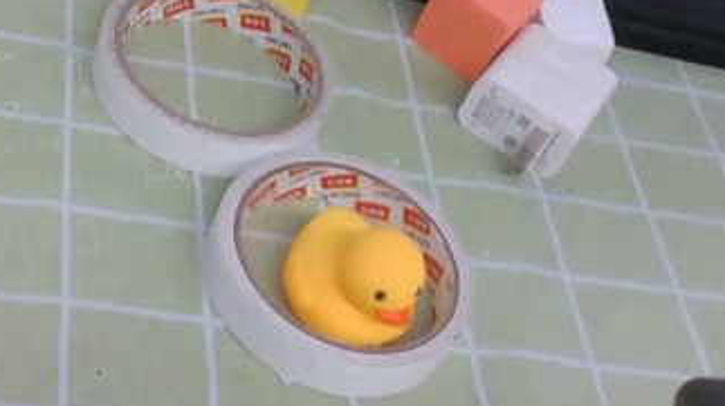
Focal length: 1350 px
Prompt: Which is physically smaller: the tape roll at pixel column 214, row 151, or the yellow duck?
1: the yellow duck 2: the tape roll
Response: 1: the yellow duck

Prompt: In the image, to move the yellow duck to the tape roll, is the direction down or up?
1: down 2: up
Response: 2: up

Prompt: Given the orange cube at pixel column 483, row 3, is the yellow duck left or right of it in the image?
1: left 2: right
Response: 1: left

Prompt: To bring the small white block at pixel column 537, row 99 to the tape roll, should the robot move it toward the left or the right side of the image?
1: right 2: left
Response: 2: left

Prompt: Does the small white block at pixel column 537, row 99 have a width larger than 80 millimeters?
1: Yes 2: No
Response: 2: No

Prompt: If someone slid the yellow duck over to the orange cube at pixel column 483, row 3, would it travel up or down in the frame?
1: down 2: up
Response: 2: up

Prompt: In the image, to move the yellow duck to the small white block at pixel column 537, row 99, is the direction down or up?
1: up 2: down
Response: 1: up

